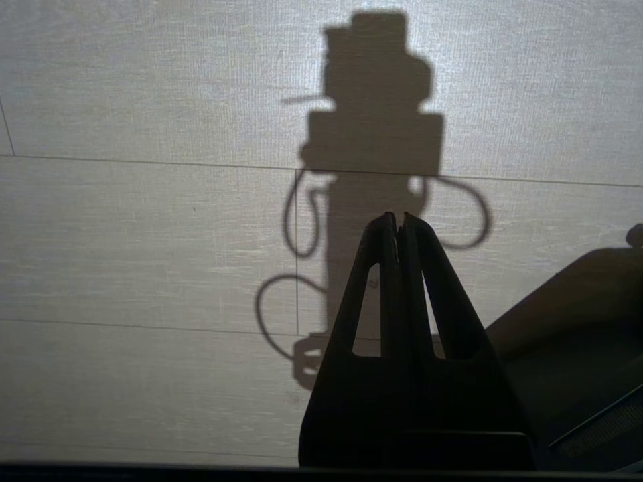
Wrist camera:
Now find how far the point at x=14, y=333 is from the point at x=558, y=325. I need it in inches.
~25.9in
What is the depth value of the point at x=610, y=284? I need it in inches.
~17.9in
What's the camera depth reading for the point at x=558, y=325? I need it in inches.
~18.7in
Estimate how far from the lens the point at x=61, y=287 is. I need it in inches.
~20.8in
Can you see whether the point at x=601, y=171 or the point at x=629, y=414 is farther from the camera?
the point at x=601, y=171
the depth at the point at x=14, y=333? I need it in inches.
~22.2in
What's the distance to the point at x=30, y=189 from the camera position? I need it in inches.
~19.1in
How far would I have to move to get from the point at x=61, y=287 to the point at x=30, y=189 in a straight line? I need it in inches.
~4.6in
